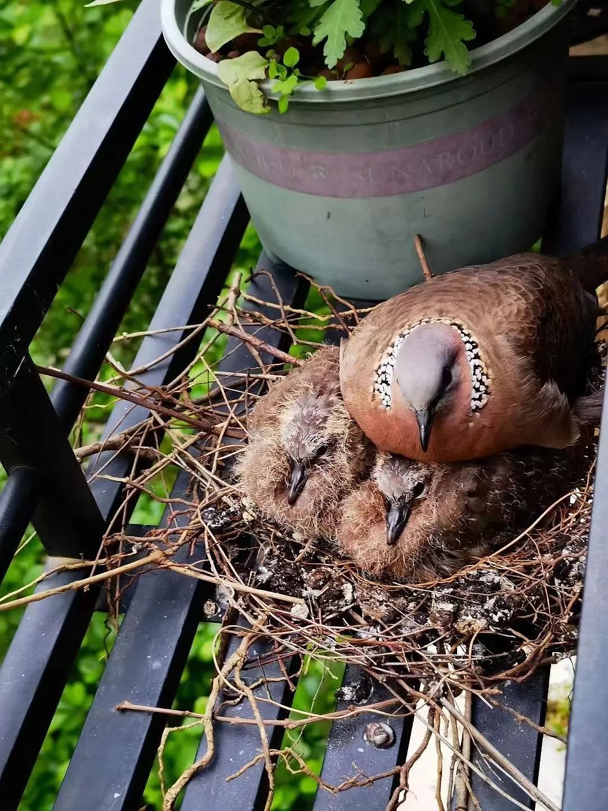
distance from the metal bar at (x=173, y=313) to the metal slat at (x=132, y=260) is roughly 7.0 cm
Measured from the camera, the metal bar at (x=173, y=313) is 89.4 cm away.
In this image, the depth of the metal slat at (x=132, y=260) is roughly 83.3 cm.
The segment joining the point at (x=81, y=537) and the thin bare stick at (x=139, y=401) has a length of 9.4 cm.
The point at (x=81, y=537) sits 79.2 cm from the camera.
